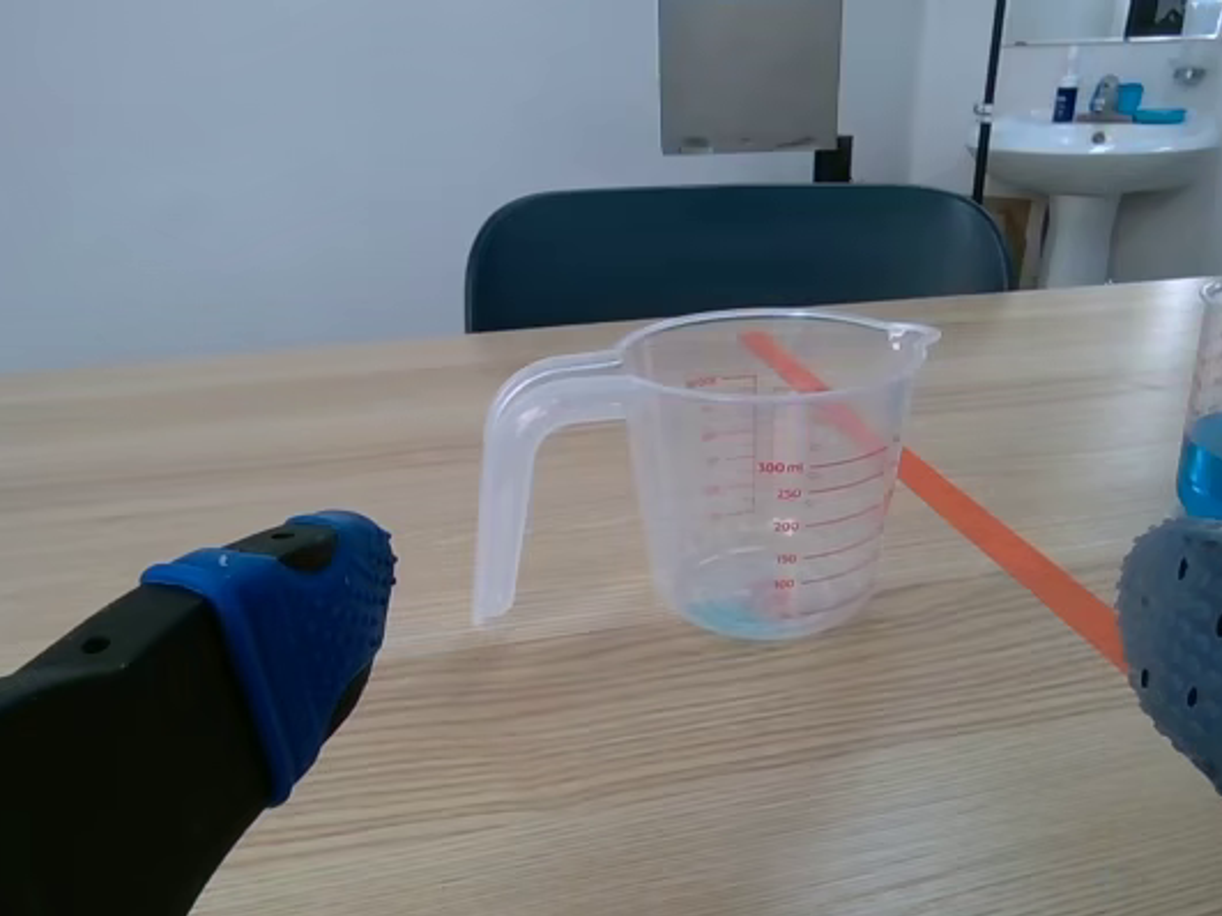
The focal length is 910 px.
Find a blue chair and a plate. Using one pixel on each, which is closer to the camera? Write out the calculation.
Blue chair: pixel (732, 245), depth: about 72.5 cm
Plate: pixel (749, 67), depth: about 110.4 cm
Depths: 72.5 < 110.4
Closer: blue chair
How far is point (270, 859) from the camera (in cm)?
21.5
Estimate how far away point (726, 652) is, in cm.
28.7
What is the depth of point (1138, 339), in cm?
59.5
